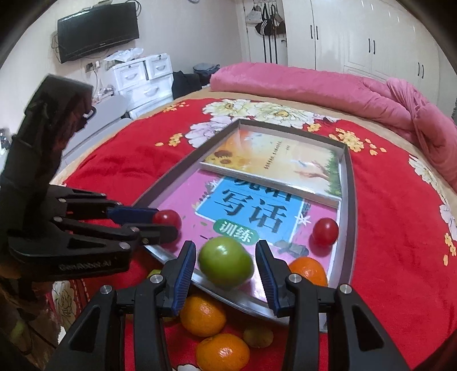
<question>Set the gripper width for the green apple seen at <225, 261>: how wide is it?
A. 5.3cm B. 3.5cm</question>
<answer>B</answer>
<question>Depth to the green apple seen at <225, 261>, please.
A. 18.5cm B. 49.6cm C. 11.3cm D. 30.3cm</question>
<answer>C</answer>
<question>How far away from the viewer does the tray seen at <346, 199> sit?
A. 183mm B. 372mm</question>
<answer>A</answer>
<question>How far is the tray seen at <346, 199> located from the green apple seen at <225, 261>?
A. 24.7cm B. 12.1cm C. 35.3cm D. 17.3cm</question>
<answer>D</answer>
